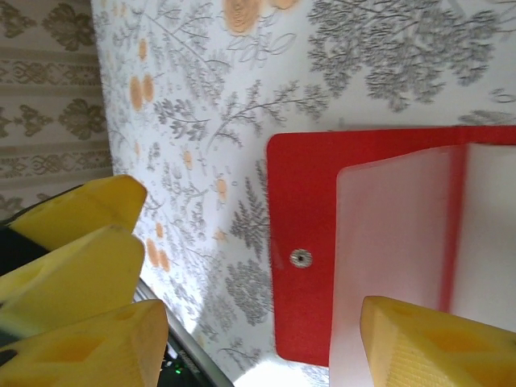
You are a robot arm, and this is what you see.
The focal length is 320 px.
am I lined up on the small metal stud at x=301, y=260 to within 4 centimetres Yes.
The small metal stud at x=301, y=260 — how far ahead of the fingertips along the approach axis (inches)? 1.6 inches ahead.
